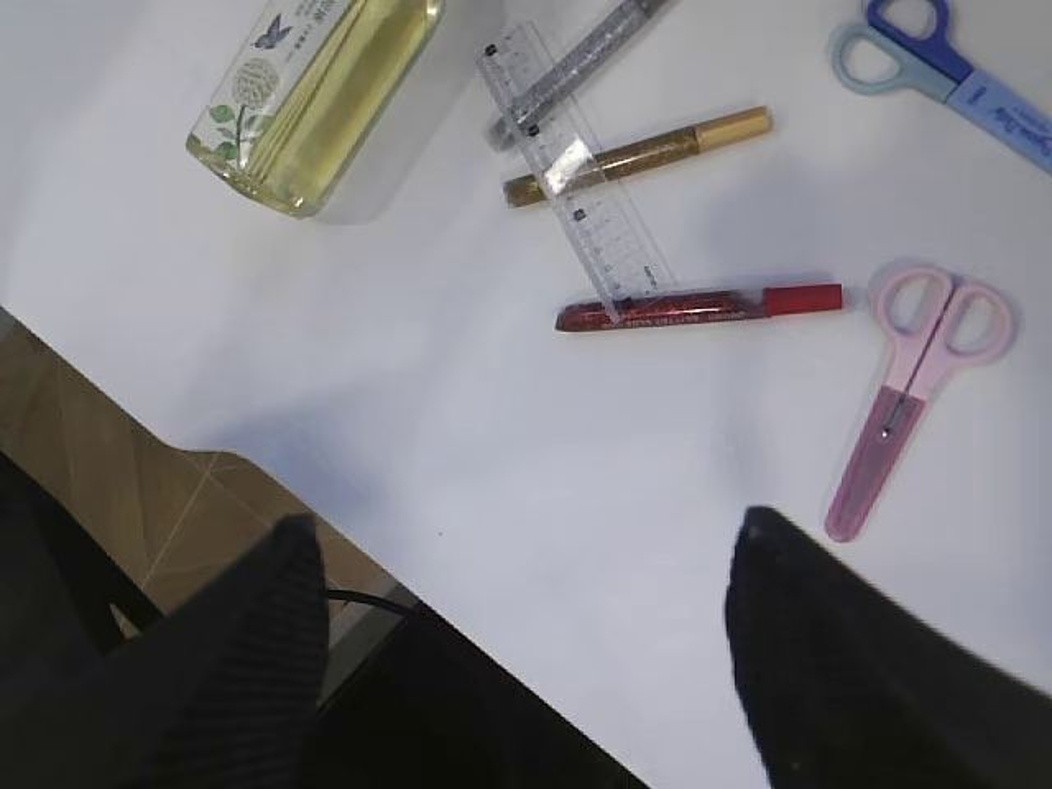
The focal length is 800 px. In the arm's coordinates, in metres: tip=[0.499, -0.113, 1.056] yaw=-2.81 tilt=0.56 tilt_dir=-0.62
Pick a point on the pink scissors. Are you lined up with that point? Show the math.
Pink scissors: pixel (926, 357)
Where the gripper would land: (710, 430)
Error right in the picture: about 0.090 m
Error up in the picture: about 0.032 m
Picture right, in the arm's axes = (cos(yaw), sin(yaw)) = (cos(-2.81), sin(-2.81)) = (-0.946, -0.326)
Picture up, in the arm's axes = (-sin(yaw), cos(yaw)) = (0.326, -0.946)
Move = error right * picture right + error up * picture up = 0.090 * (-0.946, -0.326) + 0.032 * (0.326, -0.946) = (-0.075, -0.060) m
Target = tip + move = (0.499, -0.113) + (-0.075, -0.060) = (0.424, -0.173) m
Length of the move = sqrt((-0.075)^2 + (-0.060)^2) = 0.096 m
Lined up (within 0.02 m)? 0.096 >= 0.02, so no
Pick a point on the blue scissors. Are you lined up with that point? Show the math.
Blue scissors: pixel (932, 66)
Where the gripper would land: (710, 430)
Error right in the picture: about 0.096 m
Error up in the picture: about 0.159 m
Picture right, in the arm's axes = (cos(yaw), sin(yaw)) = (cos(-2.81), sin(-2.81)) = (-0.946, -0.326)
Picture up, in the arm's axes = (-sin(yaw), cos(yaw)) = (0.326, -0.946)
Move = error right * picture right + error up * picture up = 0.096 * (-0.946, -0.326) + 0.159 * (0.326, -0.946) = (-0.039, -0.182) m
Target = tip + move = (0.499, -0.113) + (-0.039, -0.182) = (0.460, -0.295) m
Length of the move = sqrt((-0.039)^2 + (-0.182)^2) = 0.186 m
Lined up (within 0.02 m)? 0.186 >= 0.02, so no
